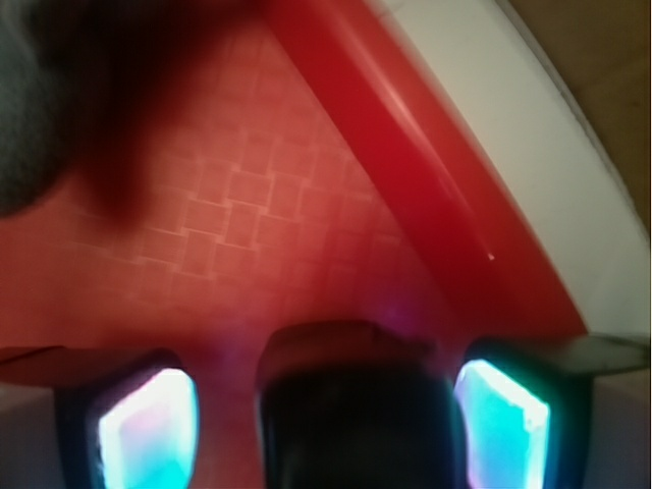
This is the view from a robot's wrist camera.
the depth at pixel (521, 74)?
9.0 cm.
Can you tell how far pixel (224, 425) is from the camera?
7.8 cm.
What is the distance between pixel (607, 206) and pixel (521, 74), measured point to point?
4.6 cm.
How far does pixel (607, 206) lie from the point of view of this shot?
9.1 cm.
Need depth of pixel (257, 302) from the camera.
8.0 cm.
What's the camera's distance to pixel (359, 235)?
8.3 cm.
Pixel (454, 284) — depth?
8.0 cm.
